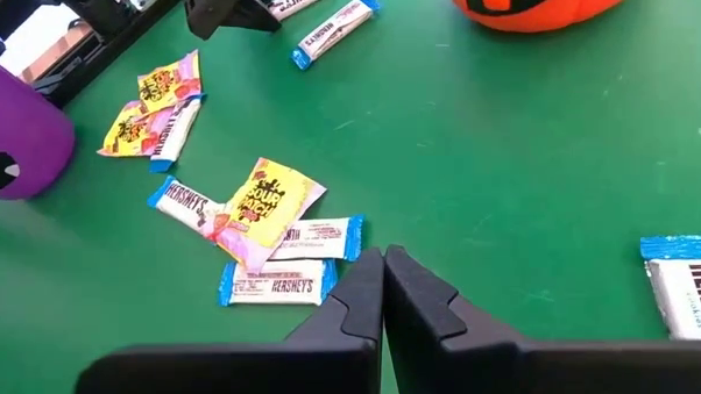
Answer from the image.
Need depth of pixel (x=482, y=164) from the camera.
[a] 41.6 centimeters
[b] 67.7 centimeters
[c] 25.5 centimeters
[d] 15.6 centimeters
[c]
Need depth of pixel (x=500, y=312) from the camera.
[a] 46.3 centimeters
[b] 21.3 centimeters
[b]
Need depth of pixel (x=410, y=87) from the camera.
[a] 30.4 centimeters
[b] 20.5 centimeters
[a]
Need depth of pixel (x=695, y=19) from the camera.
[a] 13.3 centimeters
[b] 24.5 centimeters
[b]
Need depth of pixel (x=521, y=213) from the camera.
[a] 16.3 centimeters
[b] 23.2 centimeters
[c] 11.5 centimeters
[b]
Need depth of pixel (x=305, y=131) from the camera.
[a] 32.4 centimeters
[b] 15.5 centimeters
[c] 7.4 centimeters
[a]
